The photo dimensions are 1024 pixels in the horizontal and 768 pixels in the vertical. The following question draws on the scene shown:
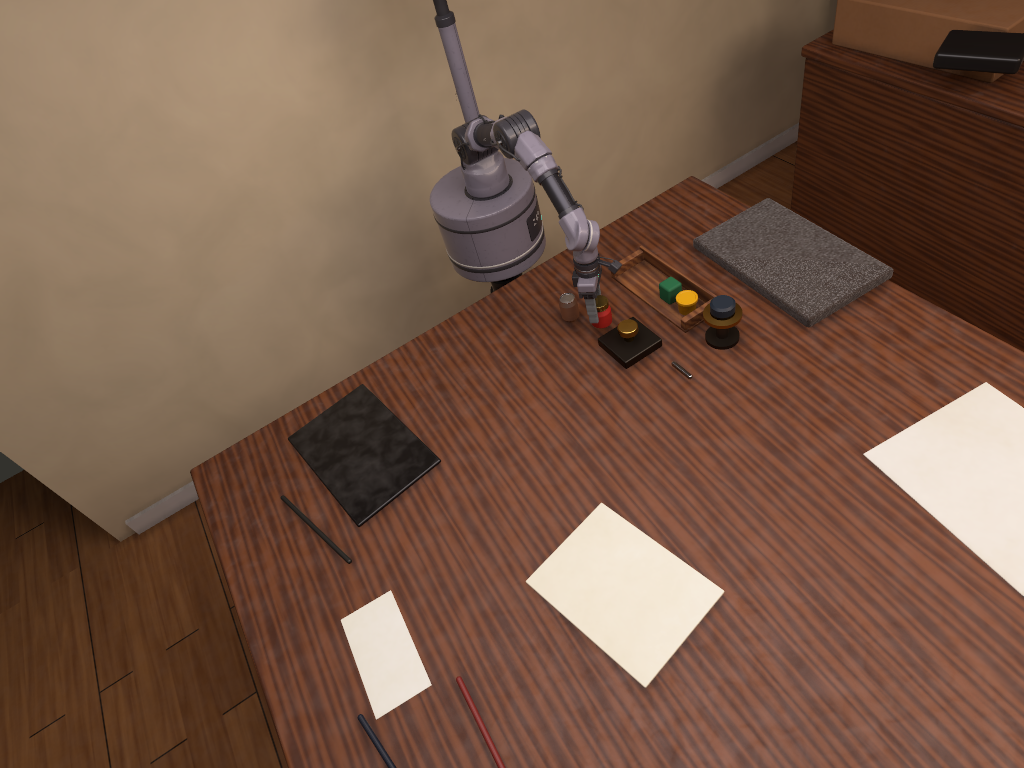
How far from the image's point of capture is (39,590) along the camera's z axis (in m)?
2.865

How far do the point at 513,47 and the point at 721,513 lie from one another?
6.370 feet

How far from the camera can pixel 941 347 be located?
5.595 ft

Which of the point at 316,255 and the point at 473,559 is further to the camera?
the point at 316,255

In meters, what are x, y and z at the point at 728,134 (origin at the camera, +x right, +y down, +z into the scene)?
(1.098, -1.265, 3.476)

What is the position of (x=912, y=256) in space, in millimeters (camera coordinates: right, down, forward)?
(1542, -491, 2641)

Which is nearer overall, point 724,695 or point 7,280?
point 724,695

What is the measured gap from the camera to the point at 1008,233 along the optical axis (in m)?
2.260

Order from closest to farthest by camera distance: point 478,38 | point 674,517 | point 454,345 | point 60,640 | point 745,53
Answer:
1. point 674,517
2. point 454,345
3. point 478,38
4. point 60,640
5. point 745,53

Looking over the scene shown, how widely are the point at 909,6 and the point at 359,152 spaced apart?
1911mm

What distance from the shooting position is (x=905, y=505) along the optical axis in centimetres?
146.4

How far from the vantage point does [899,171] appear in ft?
8.164

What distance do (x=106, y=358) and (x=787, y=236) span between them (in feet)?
7.659

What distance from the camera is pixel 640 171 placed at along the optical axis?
130.03 inches

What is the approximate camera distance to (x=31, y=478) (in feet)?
10.910

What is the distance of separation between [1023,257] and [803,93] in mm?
990

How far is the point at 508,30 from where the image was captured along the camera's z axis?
2.546 metres

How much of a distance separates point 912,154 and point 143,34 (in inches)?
98.90

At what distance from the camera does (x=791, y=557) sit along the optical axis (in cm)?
144.5

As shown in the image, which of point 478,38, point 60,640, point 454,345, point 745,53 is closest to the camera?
point 454,345

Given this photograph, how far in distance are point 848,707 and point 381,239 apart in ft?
7.326

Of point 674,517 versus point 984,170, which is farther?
point 984,170

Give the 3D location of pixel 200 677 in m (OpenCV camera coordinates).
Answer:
(-1.112, 1.048, 2.449)
